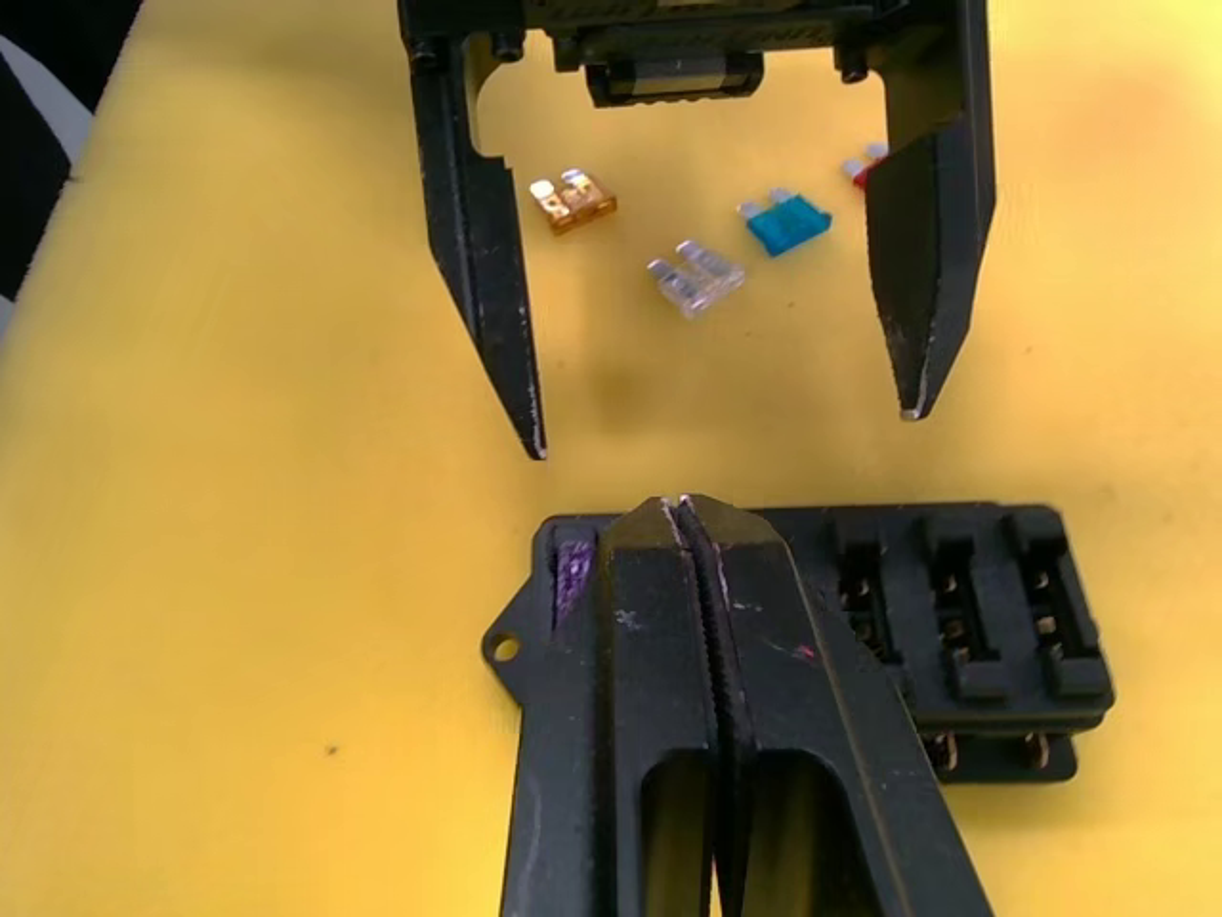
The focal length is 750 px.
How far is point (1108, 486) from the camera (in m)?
0.159
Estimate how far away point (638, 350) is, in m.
0.176
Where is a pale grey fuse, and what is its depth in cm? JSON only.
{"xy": [692, 281], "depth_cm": 18.3}
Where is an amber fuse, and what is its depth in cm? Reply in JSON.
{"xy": [575, 197], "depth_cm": 19.1}
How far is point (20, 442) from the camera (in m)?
0.167
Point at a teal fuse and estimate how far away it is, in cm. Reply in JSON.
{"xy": [783, 224], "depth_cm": 18.8}
